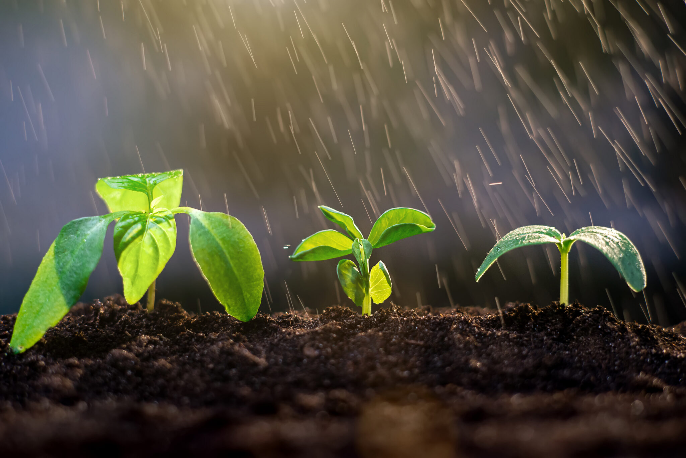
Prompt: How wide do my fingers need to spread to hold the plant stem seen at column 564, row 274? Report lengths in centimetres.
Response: 0.4 cm

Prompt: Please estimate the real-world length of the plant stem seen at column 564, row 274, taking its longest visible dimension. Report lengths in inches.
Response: 0.9 in

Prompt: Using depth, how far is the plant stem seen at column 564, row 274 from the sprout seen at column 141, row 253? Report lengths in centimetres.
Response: 16.6 cm

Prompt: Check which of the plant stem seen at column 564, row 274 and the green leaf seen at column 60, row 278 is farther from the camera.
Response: the plant stem

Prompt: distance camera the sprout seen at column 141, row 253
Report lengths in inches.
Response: 6.7 in

